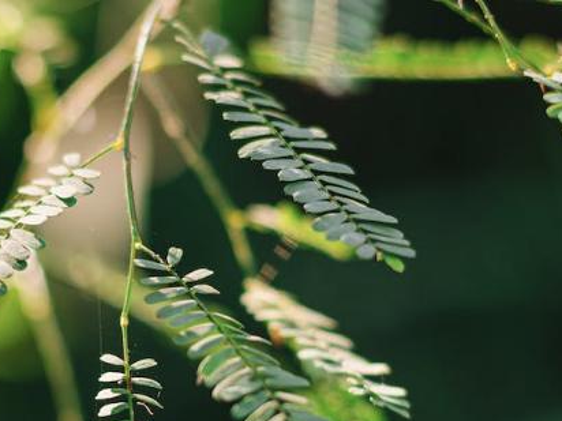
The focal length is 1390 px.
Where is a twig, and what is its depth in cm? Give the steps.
Position in the image: (202, 173)
Opposite edges: (149, 78), (255, 271)
Size in pixels = √((255 − 149)² + (271 − 78)²) = 220 px
Physical size ≈ 3.7 cm
Distance from the camera = focal length × physical size / size in pixels = 1390 × 3.7 / 220 = 23.4 cm
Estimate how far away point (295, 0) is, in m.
0.26
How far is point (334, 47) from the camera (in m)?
0.25
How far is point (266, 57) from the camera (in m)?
0.26
